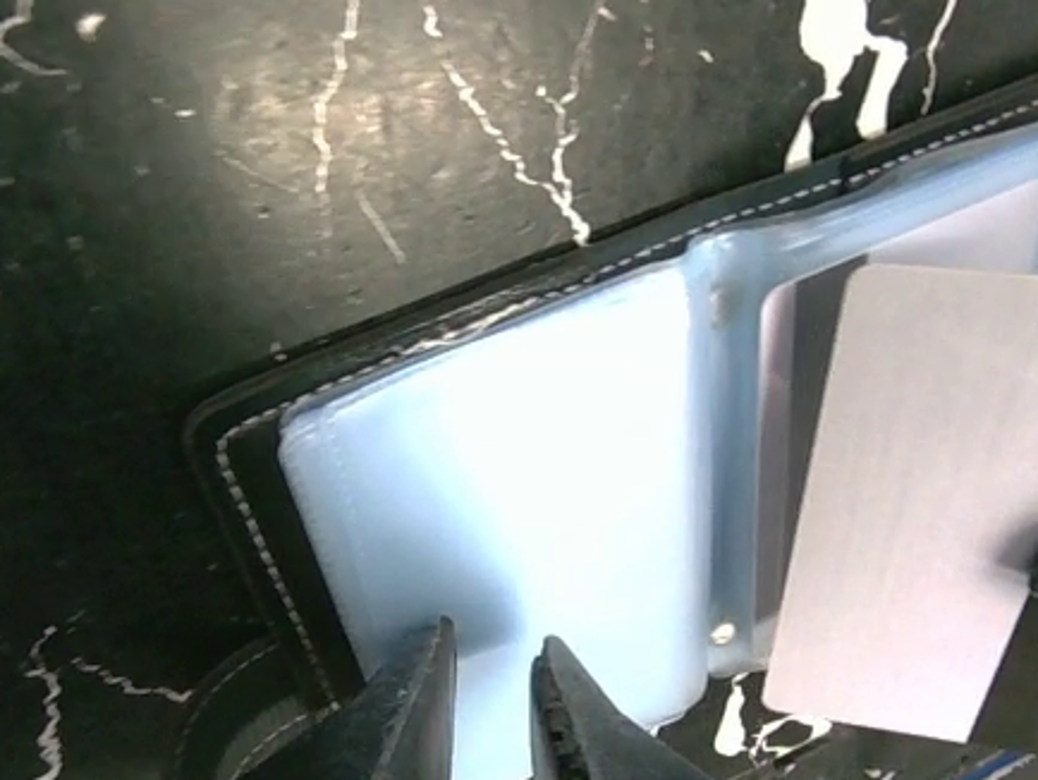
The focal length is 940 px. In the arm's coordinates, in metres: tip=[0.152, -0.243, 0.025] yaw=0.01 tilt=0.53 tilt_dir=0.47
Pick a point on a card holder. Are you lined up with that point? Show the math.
Card holder: pixel (520, 458)
Going straight down, the gripper lands at: (479, 638)
Offset right in the picture ≈ 0.007 m
Offset up in the picture ≈ 0.032 m
Picture right, in the arm's axes = (cos(yaw), sin(yaw)) = (cos(0.01), sin(0.01)) = (1.000, 0.010)
Picture up, in the arm's axes = (-sin(yaw), cos(yaw)) = (-0.010, 1.000)
Move = offset right · picture right + offset up · picture up = 0.007 · (1.000, 0.010) + 0.032 · (-0.010, 1.000) = (0.007, 0.032) m
Goal = tip + move = (0.152, -0.243) + (0.007, 0.032) = (0.159, -0.211) m
Length of the move = √(0.007² + 0.032²) = 0.033 m
Lined up (within 0.02 m)? 0.033 ≥ 0.02, so no
